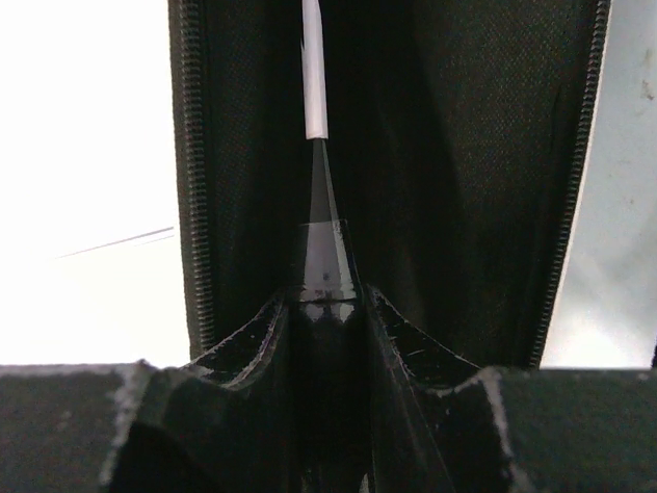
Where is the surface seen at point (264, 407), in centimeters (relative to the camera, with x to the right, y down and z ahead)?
(-1.1, 2.8, 7.1)

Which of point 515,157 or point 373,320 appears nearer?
point 373,320

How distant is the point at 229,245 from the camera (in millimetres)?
122

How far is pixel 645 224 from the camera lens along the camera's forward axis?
0.484 ft

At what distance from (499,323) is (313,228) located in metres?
0.084

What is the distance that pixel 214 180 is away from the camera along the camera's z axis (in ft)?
0.385

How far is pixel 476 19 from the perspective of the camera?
127 millimetres

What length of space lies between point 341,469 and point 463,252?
3.28 inches

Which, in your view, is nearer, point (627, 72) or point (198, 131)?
point (198, 131)

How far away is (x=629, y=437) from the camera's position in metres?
0.029

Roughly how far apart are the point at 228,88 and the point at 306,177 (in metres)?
0.033

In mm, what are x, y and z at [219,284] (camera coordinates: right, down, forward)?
(-33, 11, 121)

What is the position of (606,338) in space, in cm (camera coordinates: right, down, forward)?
(12.3, 4.1, 17.5)

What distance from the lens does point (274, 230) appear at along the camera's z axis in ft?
0.427

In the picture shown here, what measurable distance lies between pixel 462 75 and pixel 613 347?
136mm

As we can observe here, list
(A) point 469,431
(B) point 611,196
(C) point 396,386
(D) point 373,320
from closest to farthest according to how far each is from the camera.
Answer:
(A) point 469,431 < (C) point 396,386 < (D) point 373,320 < (B) point 611,196

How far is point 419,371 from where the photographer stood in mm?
73

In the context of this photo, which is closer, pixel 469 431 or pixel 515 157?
pixel 469 431

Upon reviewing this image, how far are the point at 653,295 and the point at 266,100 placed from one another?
0.529 feet

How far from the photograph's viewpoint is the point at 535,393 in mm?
31

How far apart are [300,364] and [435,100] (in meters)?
0.098

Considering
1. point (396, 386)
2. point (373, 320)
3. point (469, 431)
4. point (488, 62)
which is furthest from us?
point (488, 62)

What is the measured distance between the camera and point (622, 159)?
0.484ft
